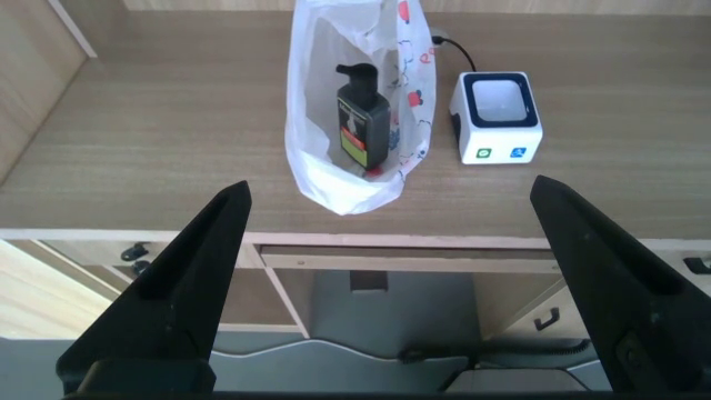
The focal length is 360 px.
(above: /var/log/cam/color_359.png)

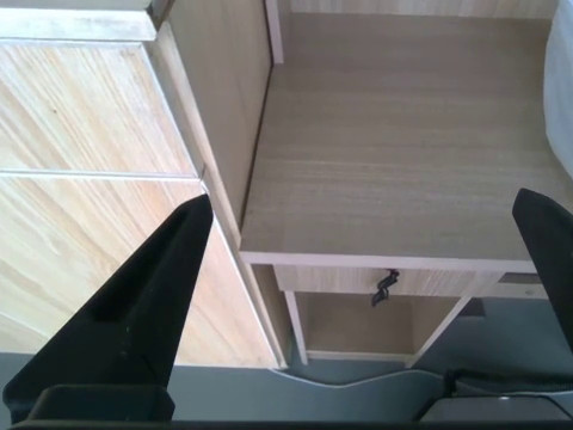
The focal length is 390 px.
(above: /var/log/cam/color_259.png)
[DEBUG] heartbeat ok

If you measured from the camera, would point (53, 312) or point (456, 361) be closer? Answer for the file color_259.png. point (53, 312)
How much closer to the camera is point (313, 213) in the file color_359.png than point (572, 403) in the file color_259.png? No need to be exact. 50 cm
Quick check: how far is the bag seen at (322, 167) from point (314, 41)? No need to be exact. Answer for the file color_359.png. approximately 26 cm
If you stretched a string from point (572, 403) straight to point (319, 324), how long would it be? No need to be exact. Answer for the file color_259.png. approximately 70 cm
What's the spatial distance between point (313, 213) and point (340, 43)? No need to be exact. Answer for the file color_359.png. approximately 31 cm
